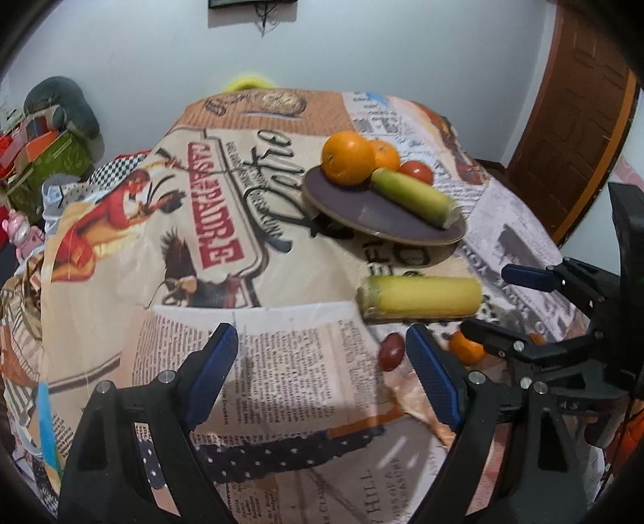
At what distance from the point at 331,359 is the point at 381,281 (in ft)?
0.223

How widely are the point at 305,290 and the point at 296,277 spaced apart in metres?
0.014

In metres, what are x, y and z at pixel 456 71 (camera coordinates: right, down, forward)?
(0.819, -1.160, 1.024)

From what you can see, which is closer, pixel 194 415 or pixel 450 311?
pixel 194 415

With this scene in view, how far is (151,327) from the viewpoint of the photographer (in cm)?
15.4

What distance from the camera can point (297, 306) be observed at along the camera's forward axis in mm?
187

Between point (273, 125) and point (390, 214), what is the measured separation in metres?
0.274

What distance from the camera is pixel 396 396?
0.151 m

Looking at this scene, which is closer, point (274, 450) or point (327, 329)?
point (274, 450)

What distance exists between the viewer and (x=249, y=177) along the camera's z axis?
0.288 meters

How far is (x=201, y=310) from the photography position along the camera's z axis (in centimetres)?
17.3

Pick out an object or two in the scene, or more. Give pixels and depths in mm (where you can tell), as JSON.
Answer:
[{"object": "wooden door", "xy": [571, 121]}, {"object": "dark round plate", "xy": [374, 213], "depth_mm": 267}, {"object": "grapes", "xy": [391, 351], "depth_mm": 161}, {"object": "printed newspaper-style cloth", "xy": [225, 226], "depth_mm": 223}, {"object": "longer yellow stalk", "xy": [420, 297], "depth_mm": 178}]

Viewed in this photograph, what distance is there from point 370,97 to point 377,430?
0.620 meters

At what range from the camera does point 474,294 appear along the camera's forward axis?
7.14 inches

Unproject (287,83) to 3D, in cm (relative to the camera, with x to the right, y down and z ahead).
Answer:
(-17.7, -88.2, 100.2)

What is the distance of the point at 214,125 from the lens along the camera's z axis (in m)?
0.356

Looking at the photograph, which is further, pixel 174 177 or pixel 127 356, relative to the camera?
pixel 174 177

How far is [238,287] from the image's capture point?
18.9 centimetres
